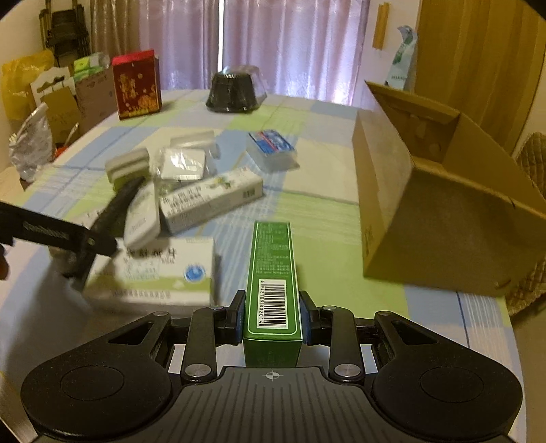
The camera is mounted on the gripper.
**Question:** What's the camera's distance to the point at <210, 76>? No need to be exact.
**Answer:** Around 133cm.

**Question:** Distance from the point at <292, 98> to the point at <271, 363>? No need to be exact.
**Answer:** Estimated: 68cm.

**Question:** Judging by depth only, is the point at <328, 240> nearer to the viewer than the point at <271, 363>? (Y/N)
**Answer:** N

**Question:** What's the distance from my viewpoint to the point at <408, 241>? No need to be exact.
**Answer:** The depth is 20cm.

**Question:** Now find how far the point at <305, 114> is from the point at <286, 133>. No need to be exact.
**Answer:** Looks like 13cm.

